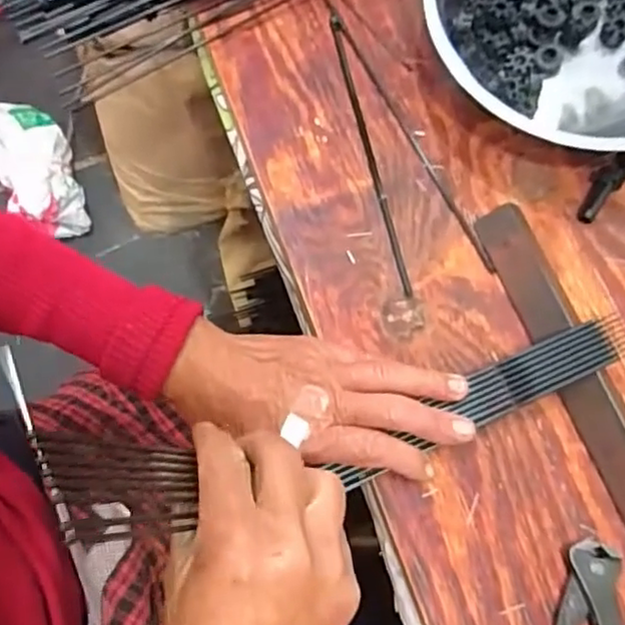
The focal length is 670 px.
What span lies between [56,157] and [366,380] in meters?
1.02

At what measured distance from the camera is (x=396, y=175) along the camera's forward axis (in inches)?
18.90

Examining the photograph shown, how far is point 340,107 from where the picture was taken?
0.50 metres

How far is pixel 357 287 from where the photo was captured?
1.488ft

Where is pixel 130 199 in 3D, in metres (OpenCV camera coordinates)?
(-0.344, -0.207, 1.251)

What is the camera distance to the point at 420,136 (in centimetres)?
49.1

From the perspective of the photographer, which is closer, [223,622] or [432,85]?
[223,622]

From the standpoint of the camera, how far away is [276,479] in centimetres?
28.6

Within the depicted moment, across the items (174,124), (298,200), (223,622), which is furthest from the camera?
(174,124)

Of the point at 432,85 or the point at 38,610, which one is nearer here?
the point at 38,610

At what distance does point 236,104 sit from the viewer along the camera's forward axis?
1.574 ft

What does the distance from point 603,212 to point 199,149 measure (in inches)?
27.64

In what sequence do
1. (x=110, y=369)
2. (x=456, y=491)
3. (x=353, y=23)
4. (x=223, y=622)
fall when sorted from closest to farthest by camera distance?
1. (x=223, y=622)
2. (x=110, y=369)
3. (x=456, y=491)
4. (x=353, y=23)

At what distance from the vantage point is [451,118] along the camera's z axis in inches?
19.63

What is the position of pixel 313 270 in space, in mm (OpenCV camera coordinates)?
(-1, -26, 457)

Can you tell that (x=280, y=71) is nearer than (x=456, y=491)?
No

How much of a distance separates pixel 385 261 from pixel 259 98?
5.99 inches

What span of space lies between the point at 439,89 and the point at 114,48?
66.3 centimetres

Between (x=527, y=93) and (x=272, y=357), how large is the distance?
0.867ft

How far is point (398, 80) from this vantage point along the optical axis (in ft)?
1.67

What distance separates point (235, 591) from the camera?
0.835ft

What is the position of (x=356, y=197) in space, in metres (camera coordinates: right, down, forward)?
(0.028, -0.076, 0.471)
